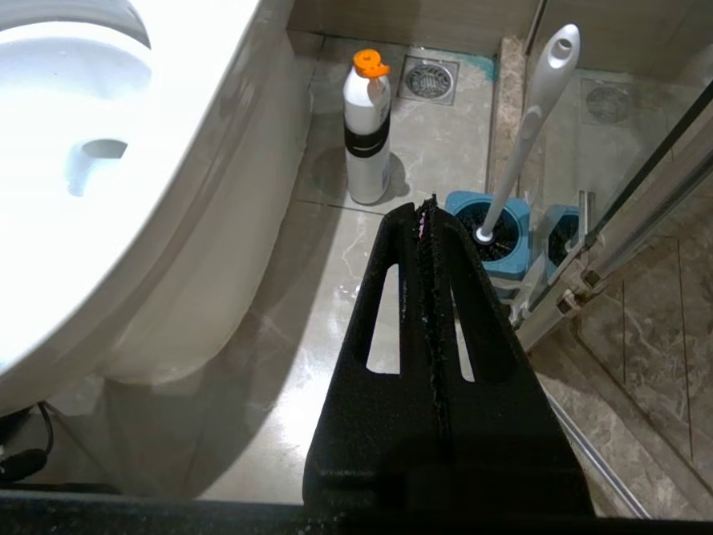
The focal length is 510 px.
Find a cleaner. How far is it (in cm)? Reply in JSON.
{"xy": [367, 84], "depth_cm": 58.3}
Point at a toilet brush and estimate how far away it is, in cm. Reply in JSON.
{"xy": [503, 241], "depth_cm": 58.4}
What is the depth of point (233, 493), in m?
0.631
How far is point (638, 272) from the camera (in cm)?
71.6
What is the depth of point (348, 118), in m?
0.627
